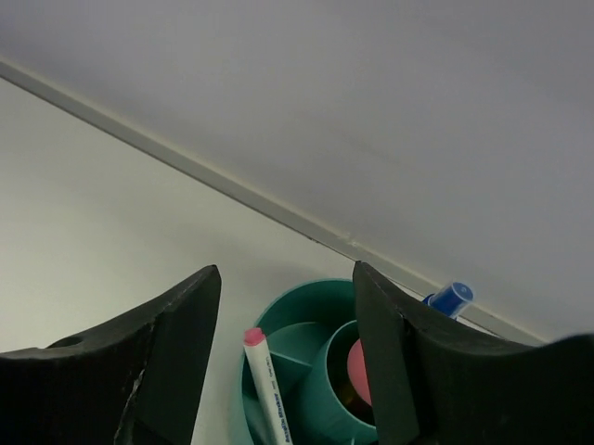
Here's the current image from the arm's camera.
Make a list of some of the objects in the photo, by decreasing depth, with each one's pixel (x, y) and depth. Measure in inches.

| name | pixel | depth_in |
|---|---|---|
| teal pen holder | [310, 323] | 11.8 |
| blue marker | [452, 298] | 8.4 |
| white marker with pink cap | [256, 349] | 8.1 |

